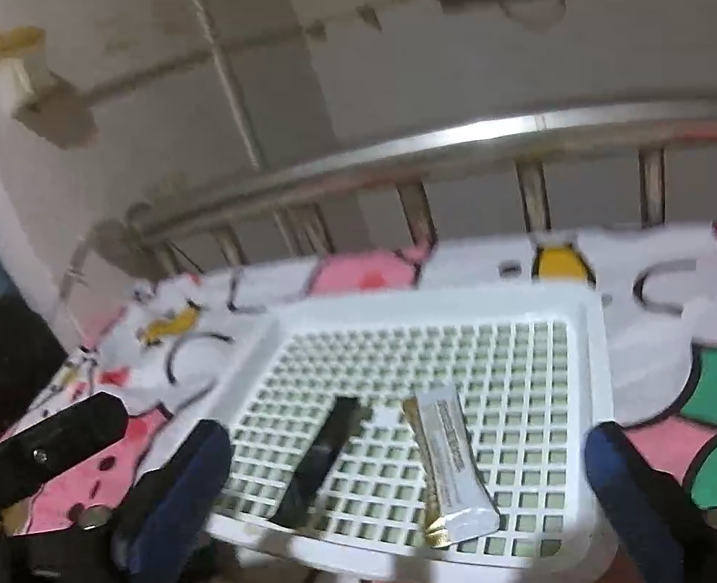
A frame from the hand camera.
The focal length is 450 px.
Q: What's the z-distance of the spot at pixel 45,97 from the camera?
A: 0.56 m
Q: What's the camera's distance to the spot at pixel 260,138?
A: 1.16 m
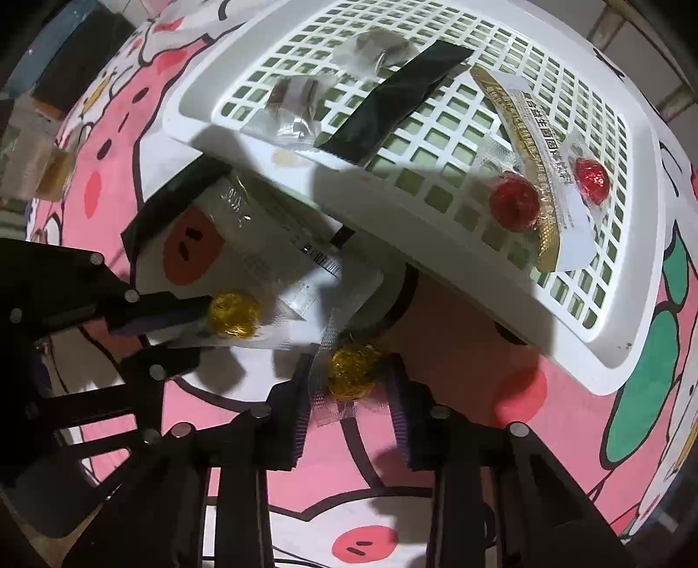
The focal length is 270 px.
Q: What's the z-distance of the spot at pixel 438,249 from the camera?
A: 0.09 m
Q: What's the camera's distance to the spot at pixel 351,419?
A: 0.13 m
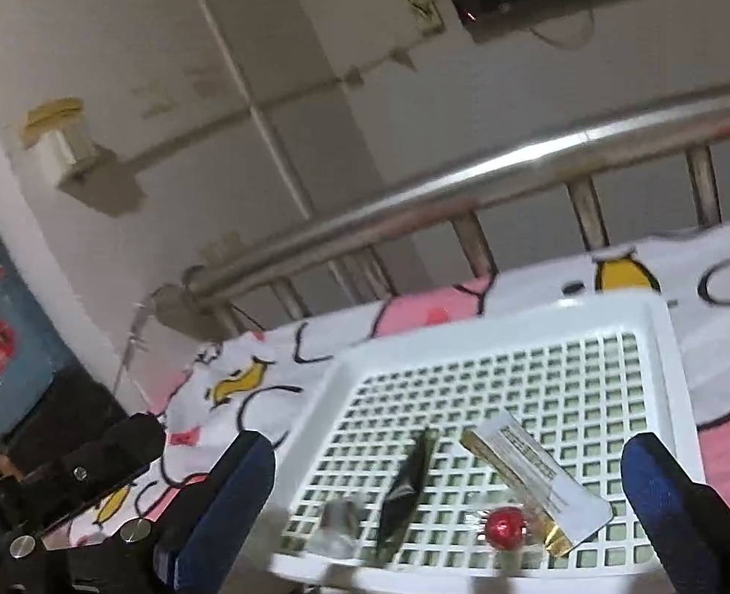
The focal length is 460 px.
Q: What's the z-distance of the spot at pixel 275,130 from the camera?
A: 1.15 m
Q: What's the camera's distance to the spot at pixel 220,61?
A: 1.00 m
